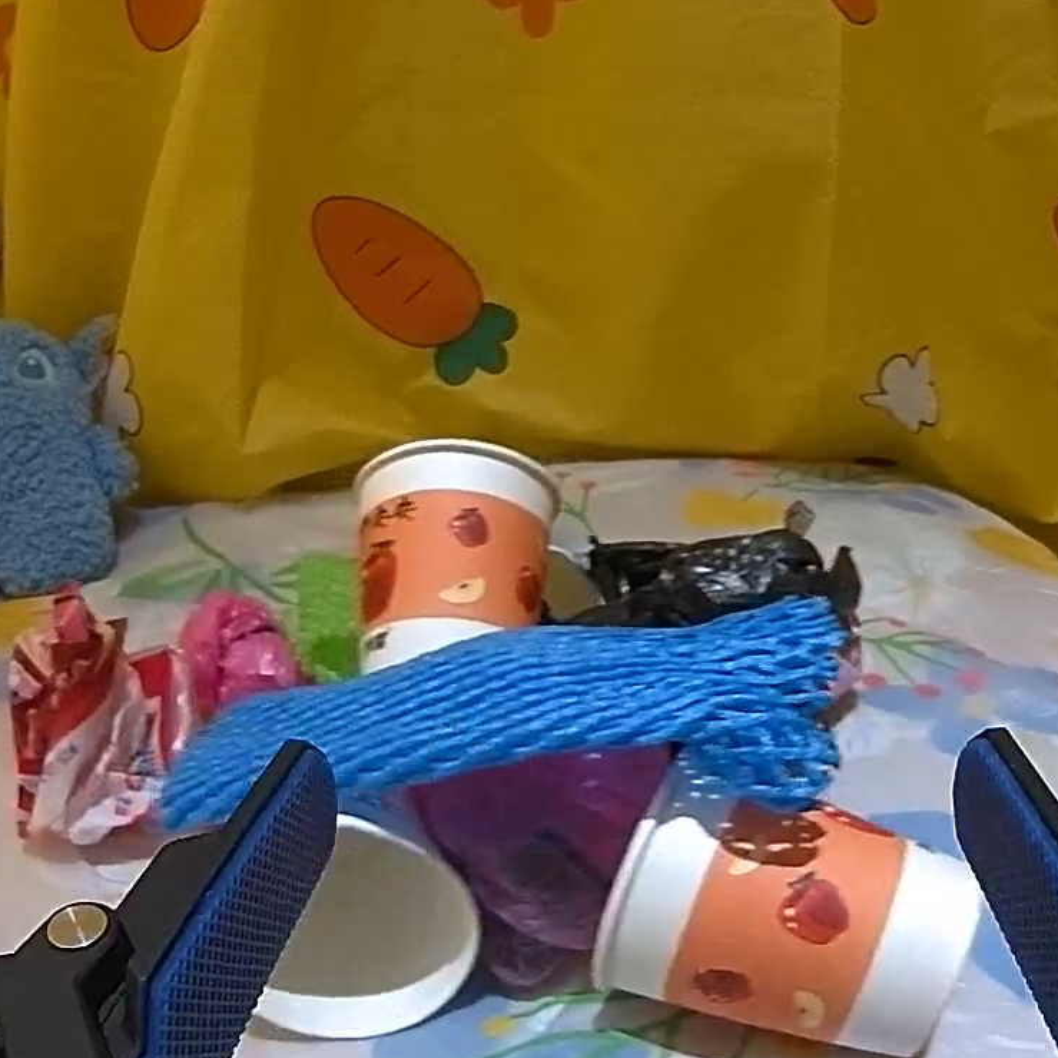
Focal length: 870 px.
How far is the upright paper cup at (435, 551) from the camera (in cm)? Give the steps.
Actual span ≈ 6.3 cm
Edge pixels: (355, 556), (548, 546)
Apparent span = √((548 − 355)² + (556 − 546)²) = 193 px
Depth = focal length × actual span ÷ apparent span = 870 × 6.3 ÷ 193 = 28.4 cm
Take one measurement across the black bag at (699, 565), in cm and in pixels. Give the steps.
Actual span ≈ 10.5 cm
Edge pixels: (589, 562), (857, 570)
Apparent span = √((857 − 589)² + (570 − 562)²) = 268 px
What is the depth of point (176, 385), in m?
0.47
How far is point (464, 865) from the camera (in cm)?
19.5
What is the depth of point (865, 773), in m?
0.31
